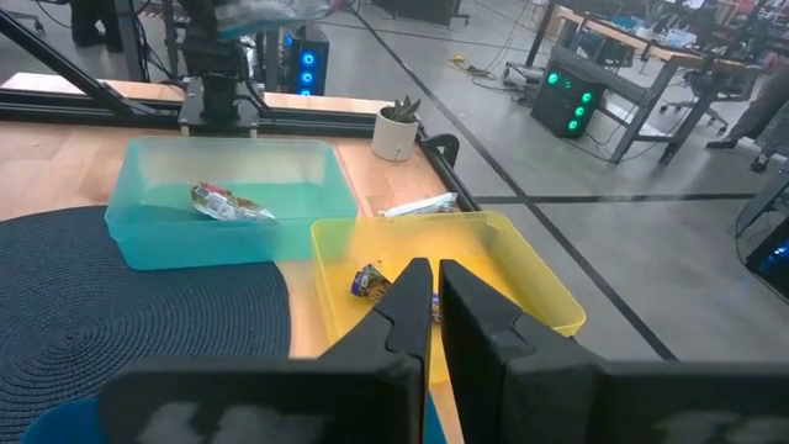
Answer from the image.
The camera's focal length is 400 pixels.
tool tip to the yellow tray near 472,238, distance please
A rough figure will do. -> 44 cm
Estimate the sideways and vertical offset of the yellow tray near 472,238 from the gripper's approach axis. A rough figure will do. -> right: 10 cm, down: 16 cm
